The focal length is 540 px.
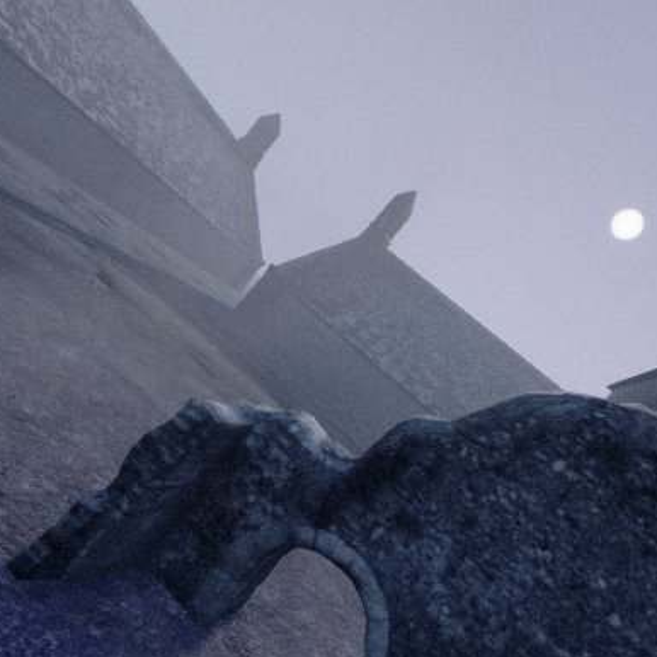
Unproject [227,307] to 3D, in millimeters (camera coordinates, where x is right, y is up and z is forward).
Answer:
(-5275, 933, 29924)

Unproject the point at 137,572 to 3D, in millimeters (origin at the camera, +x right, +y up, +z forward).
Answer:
(-1709, -2216, 4810)

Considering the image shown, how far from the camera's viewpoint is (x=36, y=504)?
4.75 meters

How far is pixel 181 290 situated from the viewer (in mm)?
22870

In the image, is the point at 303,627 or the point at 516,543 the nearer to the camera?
the point at 516,543

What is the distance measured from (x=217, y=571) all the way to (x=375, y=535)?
1508 millimetres

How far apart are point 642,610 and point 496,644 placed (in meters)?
1.13

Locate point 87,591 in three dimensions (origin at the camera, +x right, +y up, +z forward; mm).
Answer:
(-1876, -2079, 4204)

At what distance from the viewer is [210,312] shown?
23.3m

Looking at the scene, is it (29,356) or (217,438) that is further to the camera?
(29,356)

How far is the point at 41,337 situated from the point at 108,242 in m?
12.7

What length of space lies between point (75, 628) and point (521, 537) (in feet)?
11.1

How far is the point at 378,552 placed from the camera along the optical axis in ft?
14.5

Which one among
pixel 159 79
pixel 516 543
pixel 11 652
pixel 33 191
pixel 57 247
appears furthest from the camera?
pixel 159 79

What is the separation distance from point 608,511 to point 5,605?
437 cm

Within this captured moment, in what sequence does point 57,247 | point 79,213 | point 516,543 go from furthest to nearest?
point 79,213 > point 57,247 > point 516,543

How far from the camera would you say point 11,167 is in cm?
1915

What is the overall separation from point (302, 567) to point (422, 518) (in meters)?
3.59

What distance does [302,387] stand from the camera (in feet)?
77.7

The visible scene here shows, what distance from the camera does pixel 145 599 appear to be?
4557 millimetres

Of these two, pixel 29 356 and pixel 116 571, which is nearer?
pixel 116 571

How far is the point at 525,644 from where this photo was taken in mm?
3875

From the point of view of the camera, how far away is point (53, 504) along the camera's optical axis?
16.1 feet
